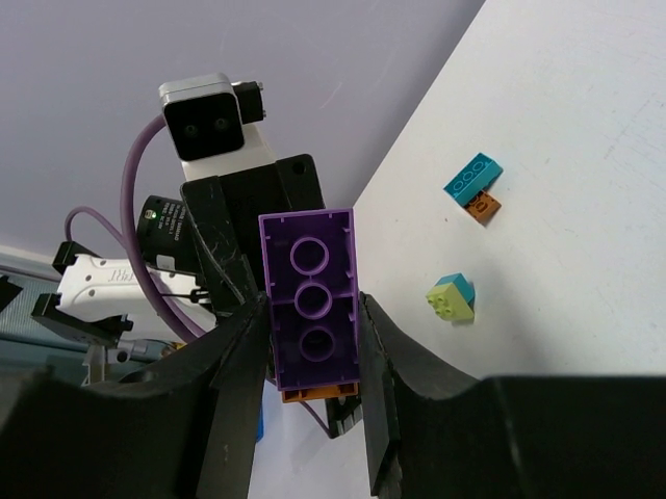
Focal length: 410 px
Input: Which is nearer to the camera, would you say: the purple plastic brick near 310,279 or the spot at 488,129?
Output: the purple plastic brick near 310,279
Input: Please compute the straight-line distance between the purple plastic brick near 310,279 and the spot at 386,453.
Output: about 7.4 centimeters
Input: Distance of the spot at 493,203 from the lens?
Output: about 47.1 centimeters
